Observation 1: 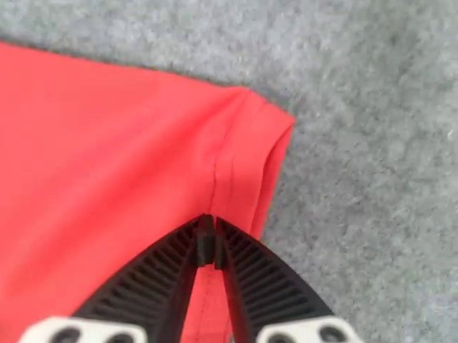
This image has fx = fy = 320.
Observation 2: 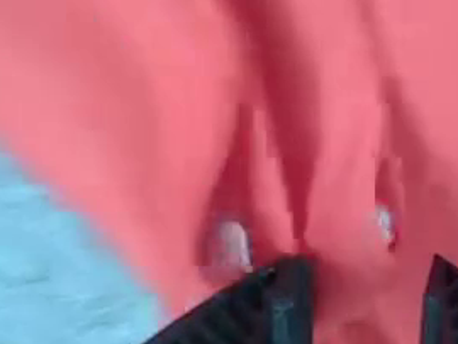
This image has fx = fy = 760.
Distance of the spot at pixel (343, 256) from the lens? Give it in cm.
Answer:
14.4
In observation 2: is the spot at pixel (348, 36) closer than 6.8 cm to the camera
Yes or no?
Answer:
no
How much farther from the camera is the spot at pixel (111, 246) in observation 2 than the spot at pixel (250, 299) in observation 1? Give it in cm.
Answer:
7.7
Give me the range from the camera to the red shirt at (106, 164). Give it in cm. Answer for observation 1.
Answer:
11.9
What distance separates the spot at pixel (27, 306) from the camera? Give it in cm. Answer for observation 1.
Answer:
12.5
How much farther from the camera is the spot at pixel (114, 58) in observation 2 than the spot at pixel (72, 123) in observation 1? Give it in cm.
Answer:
2.1
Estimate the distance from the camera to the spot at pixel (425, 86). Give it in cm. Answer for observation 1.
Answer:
13.4
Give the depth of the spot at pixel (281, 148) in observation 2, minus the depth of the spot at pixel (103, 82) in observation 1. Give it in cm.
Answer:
2.3
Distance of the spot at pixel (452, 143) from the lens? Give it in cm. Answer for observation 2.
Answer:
13.4
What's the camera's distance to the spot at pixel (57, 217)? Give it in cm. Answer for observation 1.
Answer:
12.0
